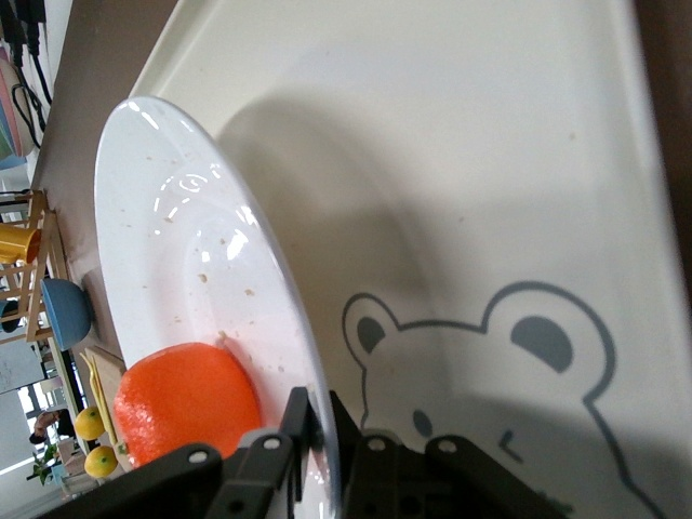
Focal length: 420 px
What's the camera's distance to the plate seen at [195, 260], in centimetres?
~23.0 centimeters
What's the range from the camera to the tray seen at [454, 184], in centimetres?
~12.5 centimeters
Point [676, 85] and point [530, 422]: which one is nearer to the camera?
point [676, 85]
How far apart are the tray seen at [454, 184] and point [530, 422] in real space, point to point, in centimetres?
~7.4 centimeters
Which is at a greater distance from the camera, point [278, 130] or point [616, 435]?
point [278, 130]
closest to cam between point [501, 490] and point [483, 212]?
point [501, 490]
I'd like the distance from the camera to point [125, 302]. (in centimetres)
~26.9 centimeters
